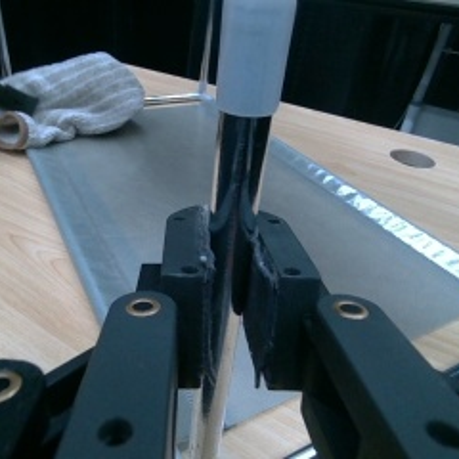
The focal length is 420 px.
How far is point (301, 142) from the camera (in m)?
0.497
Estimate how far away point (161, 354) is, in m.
0.061
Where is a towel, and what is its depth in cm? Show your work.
Position in the image: (87, 88)
Edges: (50, 65), (68, 138)
Size in pixels = √((68 − 50)² + (138 − 65)²) = 75 px
Real size ≈ 8.0 cm
Distance = focal length × real size / size in pixels = 420 × 8.0 / 75 = 44.8 cm
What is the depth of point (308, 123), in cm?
55.2
